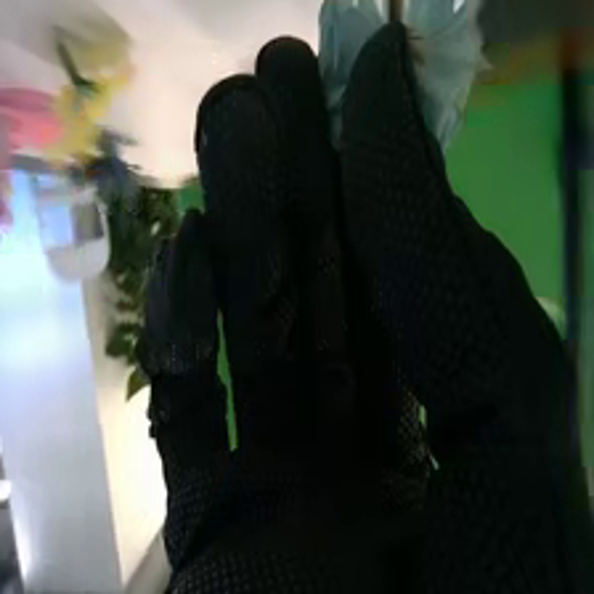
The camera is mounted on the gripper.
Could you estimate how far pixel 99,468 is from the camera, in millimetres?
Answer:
Roughly 2404 mm from the viewpoint.
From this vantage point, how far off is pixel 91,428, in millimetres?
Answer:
Its depth is about 2371 mm.
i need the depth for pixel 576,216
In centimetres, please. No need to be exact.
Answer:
The camera is 36 cm from pixel 576,216.
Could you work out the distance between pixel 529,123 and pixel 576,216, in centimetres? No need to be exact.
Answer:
roughly 8 cm
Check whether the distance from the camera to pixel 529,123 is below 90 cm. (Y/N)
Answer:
Y
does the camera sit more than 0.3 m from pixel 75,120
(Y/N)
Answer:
N
